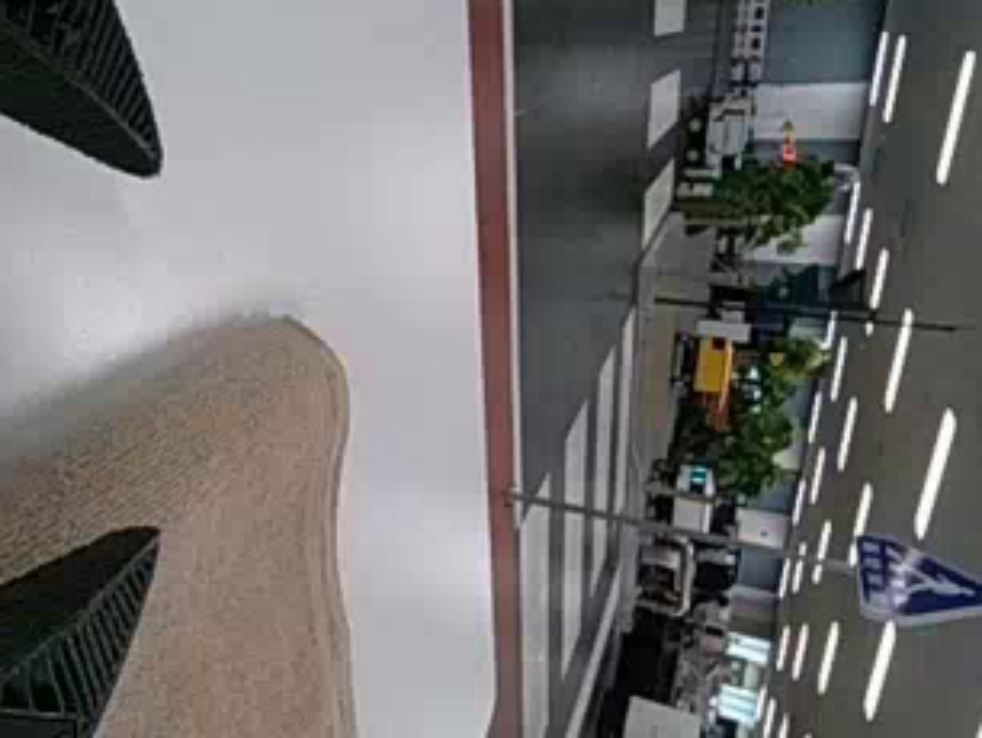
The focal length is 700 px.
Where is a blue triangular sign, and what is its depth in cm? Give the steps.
Location: (916, 588)
Edge pixels: (858, 580), (977, 580)
Size in the image = 977 - 858 = 119 px
Real size ≈ 44.4 cm
Depth = focal length * real size / size in the image = 700 * 44.4 / 119 = 261.2 cm
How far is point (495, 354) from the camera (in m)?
3.242
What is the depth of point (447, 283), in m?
0.468
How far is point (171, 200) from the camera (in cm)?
25.7
